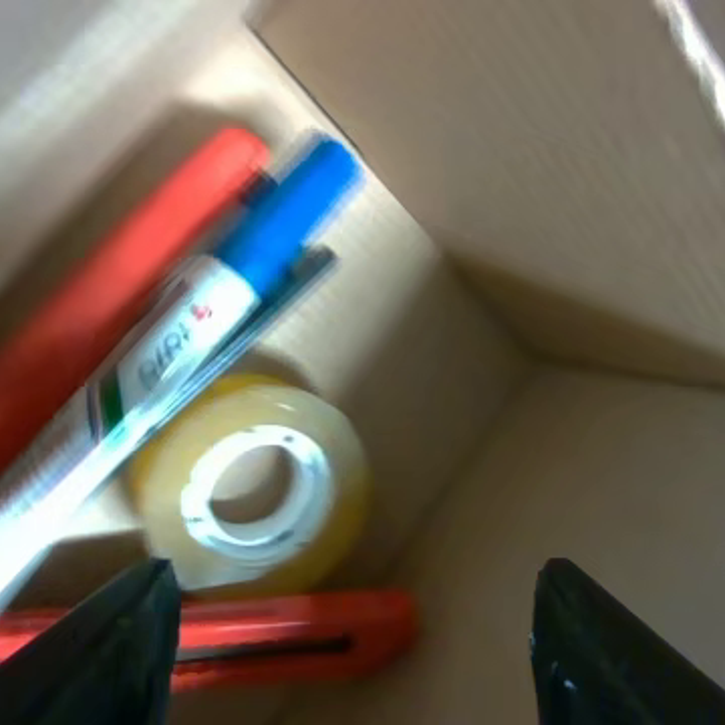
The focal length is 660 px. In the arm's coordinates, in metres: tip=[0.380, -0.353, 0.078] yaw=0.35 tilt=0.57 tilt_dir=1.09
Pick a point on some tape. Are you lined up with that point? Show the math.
Tape: pixel (250, 476)
Going straight down, the gripper lands at: (222, 483)
Error right in the picture ≈ 0.008 m
Error up in the picture ≈ 0.000 m
Picture right, in the arm's axes = (cos(yaw), sin(yaw)) = (cos(0.35), sin(0.35)) = (0.939, 0.343)
Picture up, in the arm's axes = (-sin(yaw), cos(yaw)) = (-0.343, 0.939)
Move = error right · picture right + error up · picture up = 0.008 · (0.939, 0.343) + 0.000 · (-0.343, 0.939) = (0.008, 0.003) m
Goal = tip + move = (0.380, -0.353) + (0.008, 0.003) = (0.388, -0.350) m
Length of the move = √(0.008² + 0.003²) = 0.009 m
Lined up (within 0.02 m)? 0.009 < 0.02, so yes
